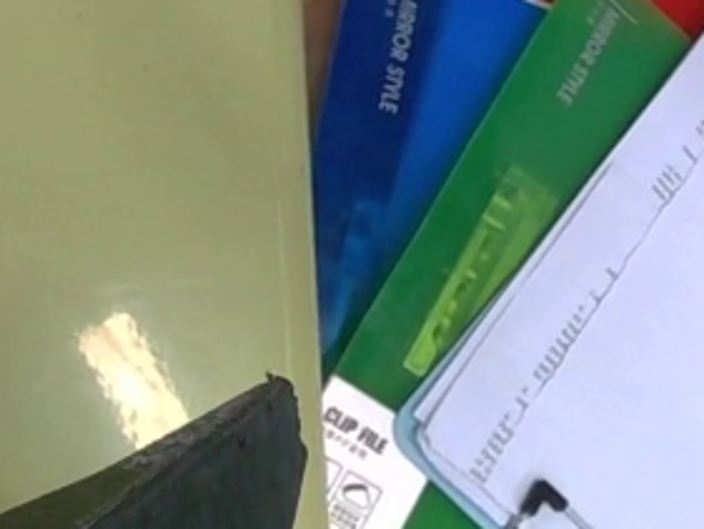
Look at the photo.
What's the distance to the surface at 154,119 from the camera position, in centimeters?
26.5 cm.
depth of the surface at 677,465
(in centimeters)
44.6 cm.
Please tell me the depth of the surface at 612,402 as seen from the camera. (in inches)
17.3 in.
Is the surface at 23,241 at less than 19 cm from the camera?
No.
